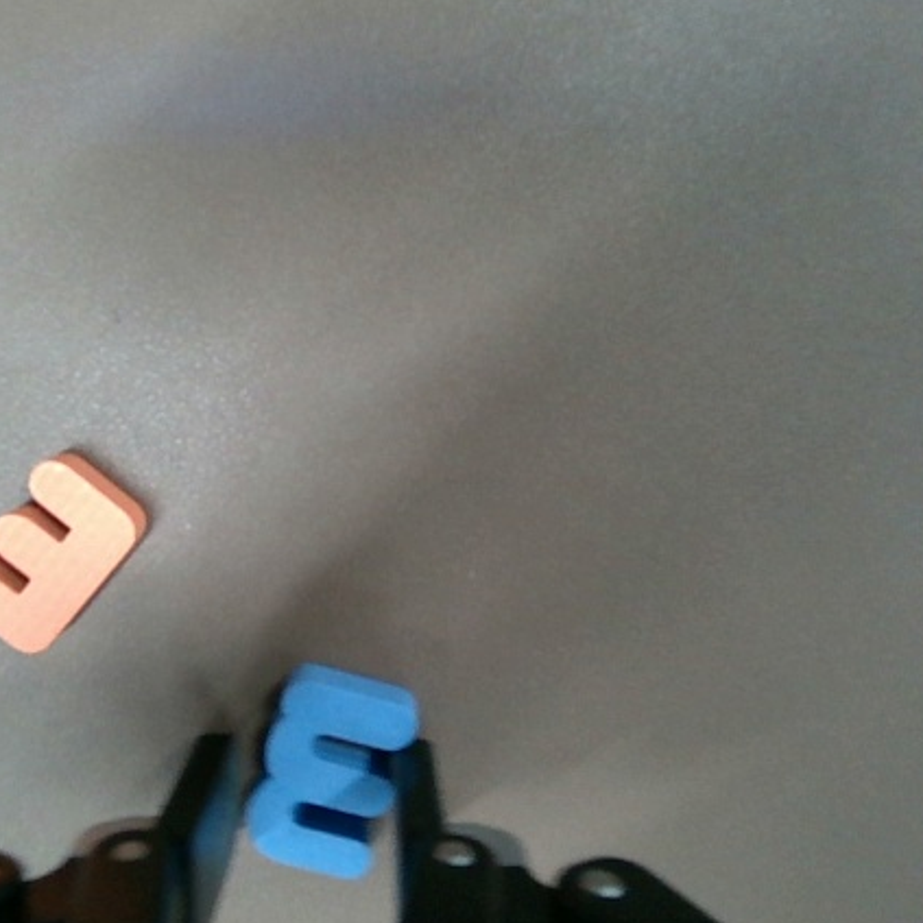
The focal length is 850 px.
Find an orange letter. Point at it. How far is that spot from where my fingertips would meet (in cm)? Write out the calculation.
Where the fingertips would meet: pixel (315, 811), depth ≈ 16.4 cm
Orange letter: pixel (64, 542), depth ≈ 14.1 cm
Forward = object depth - fingertip depth = 14.1 - 16.4 = -2.3 cm
Right of the fingertips ≈ -4.1 cm
Down from the fingertips ≈ -5.4 cm
Straight-line distance = √(forward² + right² + down²) = √((-2.3)² + (-4.1)² + (-5.4)²) = 7.2 cm
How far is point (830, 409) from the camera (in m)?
0.146
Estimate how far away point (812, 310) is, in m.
0.142
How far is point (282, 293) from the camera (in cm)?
14.0
